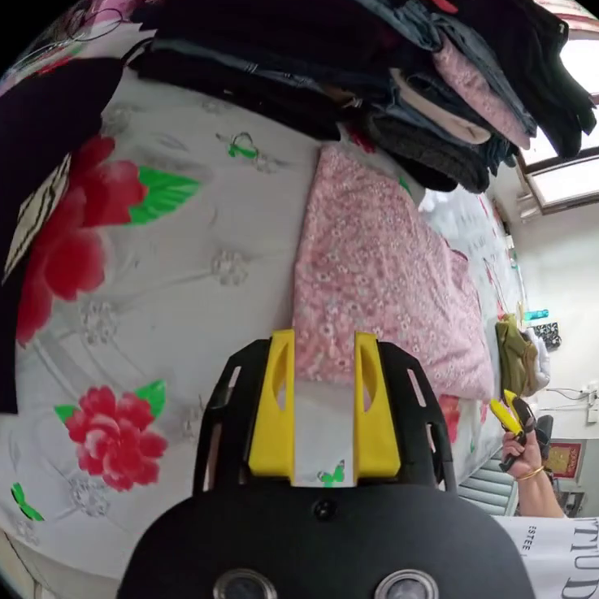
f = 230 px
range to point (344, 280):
0.27 metres
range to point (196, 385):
0.18 metres
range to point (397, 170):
0.49 metres
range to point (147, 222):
0.19 metres
